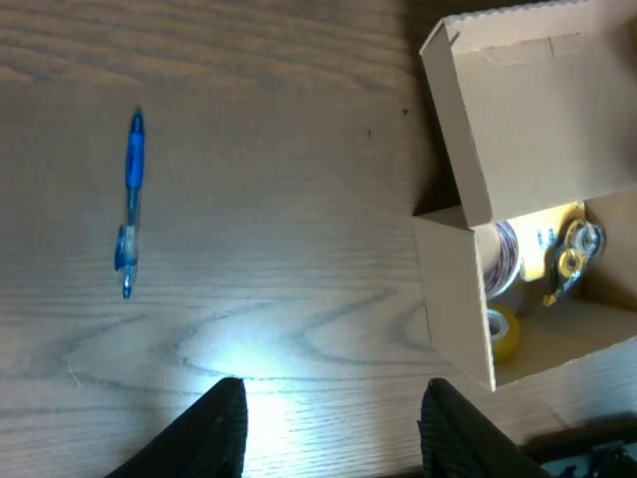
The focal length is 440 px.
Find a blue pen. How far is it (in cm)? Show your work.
Location: (126, 242)
Edge pixels: (123, 293), (136, 110)
Apparent span = sqrt((136 - 123)^2 + (293 - 110)^2) = 183 px
True span ≈ 14.3 cm
Depth = focal length * true span / apparent span = 440 * 14.3 / 183 = 34.4 cm
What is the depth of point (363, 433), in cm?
43.8
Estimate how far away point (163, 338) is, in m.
0.368
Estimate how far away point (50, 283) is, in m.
0.338
